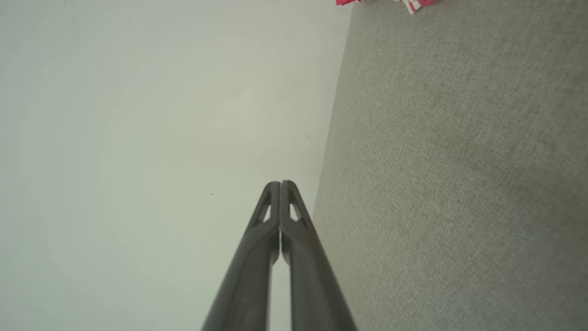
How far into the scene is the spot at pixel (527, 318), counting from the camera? 4.7 in.
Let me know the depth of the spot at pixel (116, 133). 21.4 in.
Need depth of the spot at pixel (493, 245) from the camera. 5.5 in.
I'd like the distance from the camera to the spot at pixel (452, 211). 6.7 in.
